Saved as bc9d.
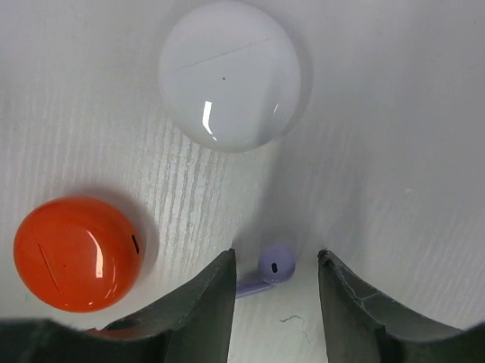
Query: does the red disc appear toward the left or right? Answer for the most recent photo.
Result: left
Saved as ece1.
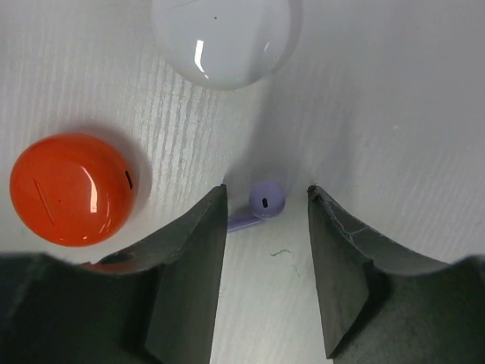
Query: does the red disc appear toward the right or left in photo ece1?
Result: left
